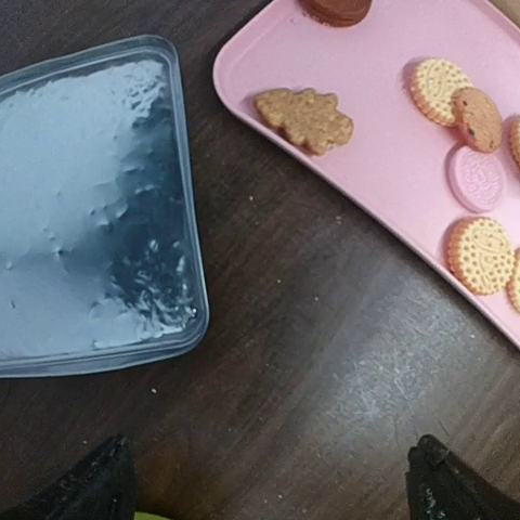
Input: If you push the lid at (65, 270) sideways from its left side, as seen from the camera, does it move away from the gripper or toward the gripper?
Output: Toward the gripper
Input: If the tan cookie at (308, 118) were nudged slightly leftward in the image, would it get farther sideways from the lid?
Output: No
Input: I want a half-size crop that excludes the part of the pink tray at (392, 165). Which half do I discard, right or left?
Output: Right
